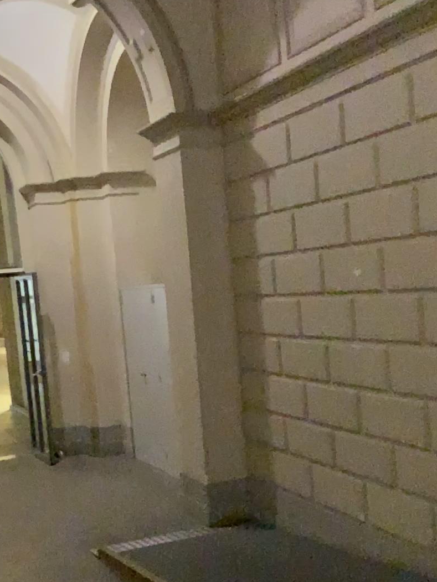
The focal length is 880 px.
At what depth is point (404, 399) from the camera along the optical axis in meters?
4.89

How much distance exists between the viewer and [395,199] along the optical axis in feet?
15.7

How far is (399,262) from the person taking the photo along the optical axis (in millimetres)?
4804

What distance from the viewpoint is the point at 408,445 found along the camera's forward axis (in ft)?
16.1

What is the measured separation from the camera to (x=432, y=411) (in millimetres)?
4630

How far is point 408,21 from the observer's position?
4568 millimetres
